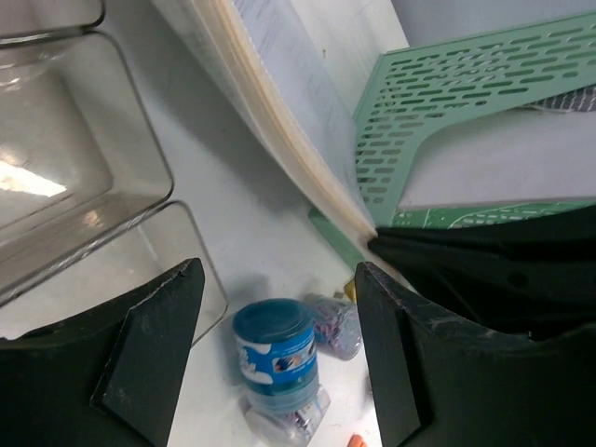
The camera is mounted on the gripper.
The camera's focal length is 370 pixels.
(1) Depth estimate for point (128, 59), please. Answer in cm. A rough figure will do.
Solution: 22
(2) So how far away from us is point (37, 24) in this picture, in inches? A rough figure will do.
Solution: 7
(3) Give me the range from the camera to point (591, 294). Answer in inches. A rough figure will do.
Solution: 6
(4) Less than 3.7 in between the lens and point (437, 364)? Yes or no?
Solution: yes
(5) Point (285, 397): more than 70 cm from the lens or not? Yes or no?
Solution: no
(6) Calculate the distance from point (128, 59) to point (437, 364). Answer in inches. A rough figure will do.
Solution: 9
